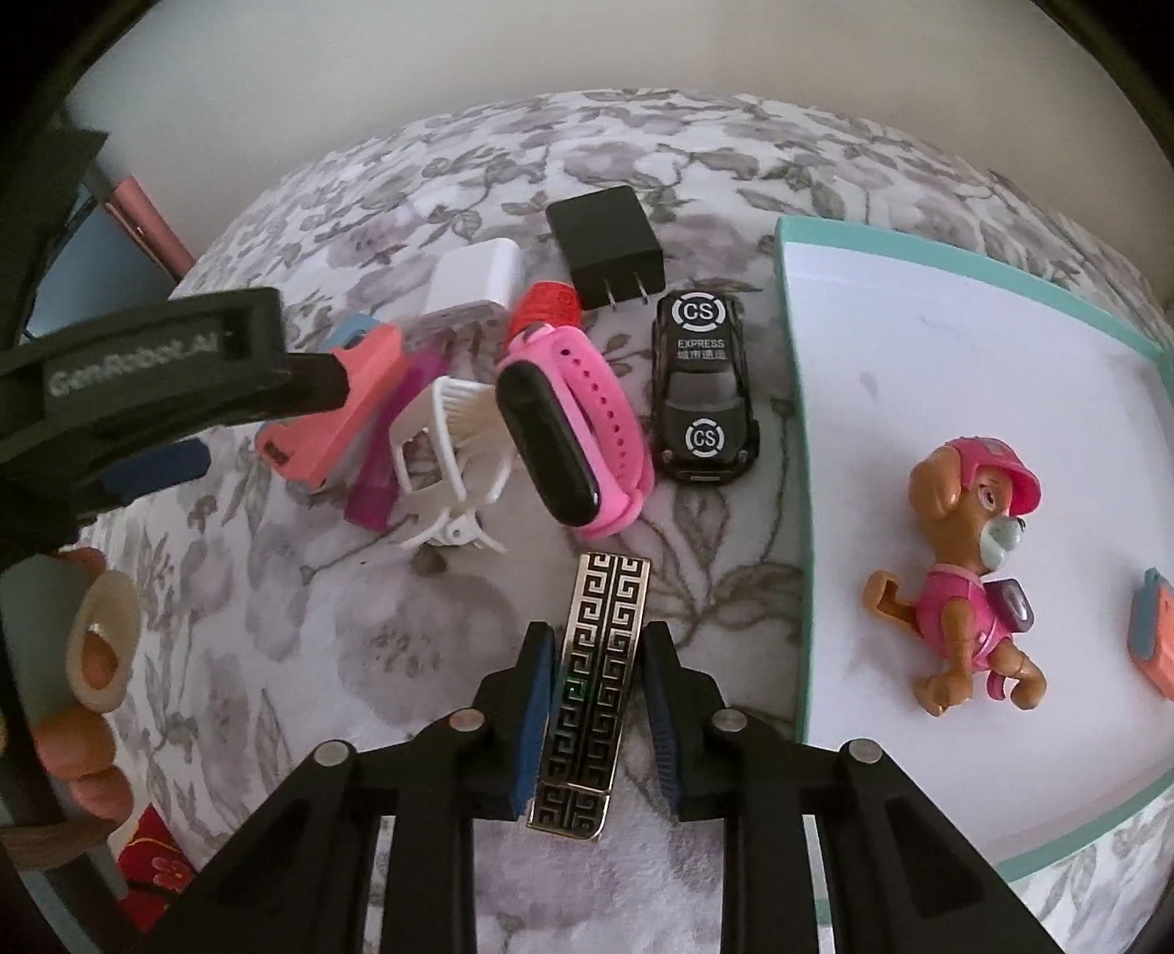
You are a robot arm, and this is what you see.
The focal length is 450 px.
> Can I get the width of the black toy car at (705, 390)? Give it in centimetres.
approximately 2.9 cm
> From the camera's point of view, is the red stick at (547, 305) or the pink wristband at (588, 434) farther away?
the red stick
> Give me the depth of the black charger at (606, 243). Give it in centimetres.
approximately 15.3 cm
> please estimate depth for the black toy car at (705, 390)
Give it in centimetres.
approximately 12.6 cm
